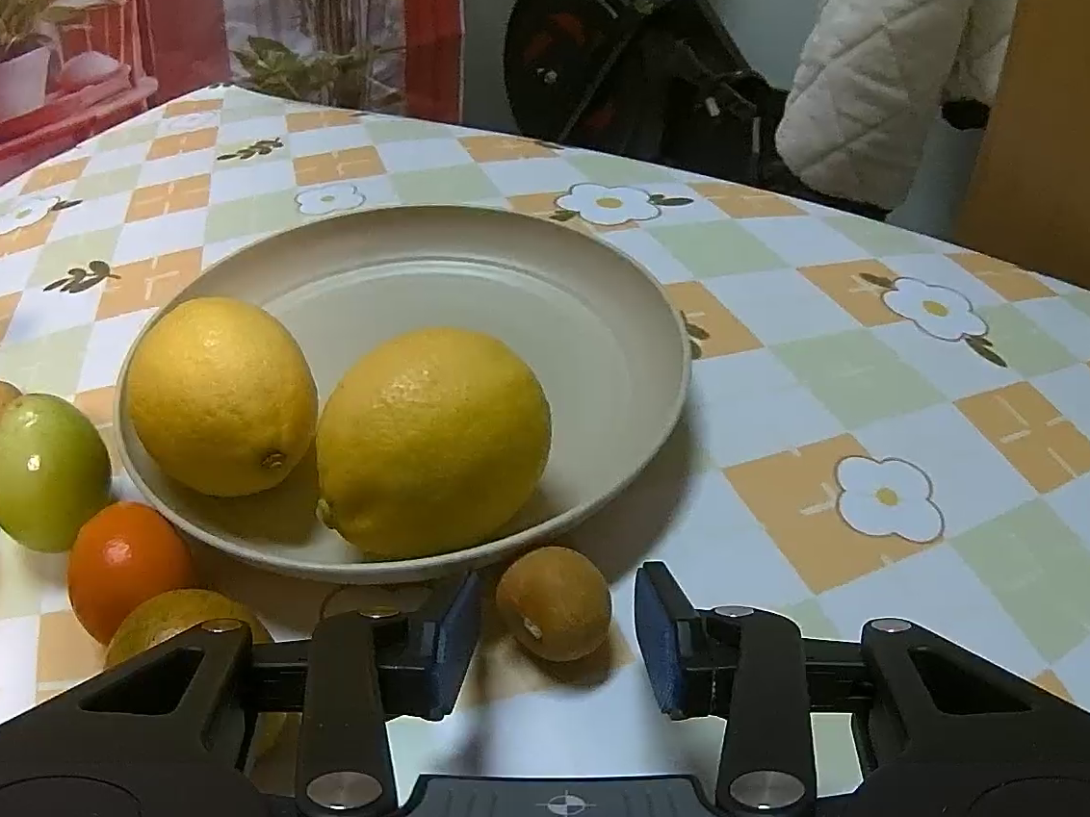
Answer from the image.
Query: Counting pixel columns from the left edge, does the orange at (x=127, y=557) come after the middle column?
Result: no
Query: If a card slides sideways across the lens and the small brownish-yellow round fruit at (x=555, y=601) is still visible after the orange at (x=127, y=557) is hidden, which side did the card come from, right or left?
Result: left
